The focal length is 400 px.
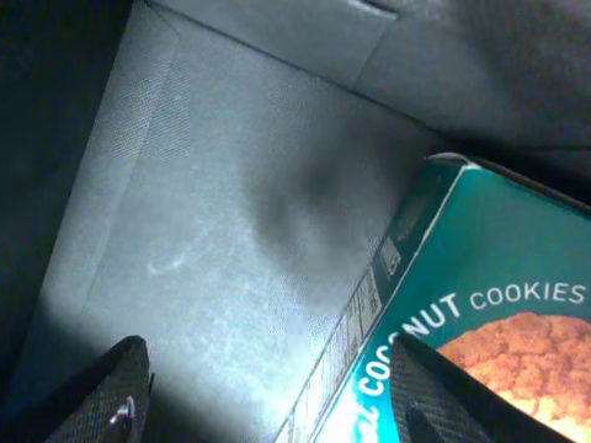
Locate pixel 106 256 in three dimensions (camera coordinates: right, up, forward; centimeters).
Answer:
(-7.2, -1.3, 14.7)

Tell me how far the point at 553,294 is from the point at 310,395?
0.077m

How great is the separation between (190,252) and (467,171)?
9.6cm

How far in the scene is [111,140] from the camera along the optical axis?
137mm

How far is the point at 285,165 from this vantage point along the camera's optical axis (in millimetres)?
134

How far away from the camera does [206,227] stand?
0.141m

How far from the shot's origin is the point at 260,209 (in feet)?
0.453

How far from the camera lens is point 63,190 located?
13.7cm

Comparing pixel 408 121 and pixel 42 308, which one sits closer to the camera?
pixel 408 121

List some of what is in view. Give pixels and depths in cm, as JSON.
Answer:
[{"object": "dark teal-black matte cardboard container", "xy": [233, 234], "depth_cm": 14.1}, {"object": "teal rectangular cardboard cookie box", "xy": [515, 321], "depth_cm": 9.4}]

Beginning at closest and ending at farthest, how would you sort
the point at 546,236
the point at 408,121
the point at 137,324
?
the point at 546,236
the point at 408,121
the point at 137,324

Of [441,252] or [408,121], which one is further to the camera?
[408,121]

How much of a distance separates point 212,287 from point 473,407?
10.1 cm

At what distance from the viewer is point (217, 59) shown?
5.06 inches

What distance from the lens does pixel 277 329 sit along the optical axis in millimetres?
147

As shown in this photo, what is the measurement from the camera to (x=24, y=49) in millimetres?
91

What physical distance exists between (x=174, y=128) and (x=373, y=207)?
0.239ft

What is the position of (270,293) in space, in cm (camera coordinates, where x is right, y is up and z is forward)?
(-0.9, -2.6, 14.4)
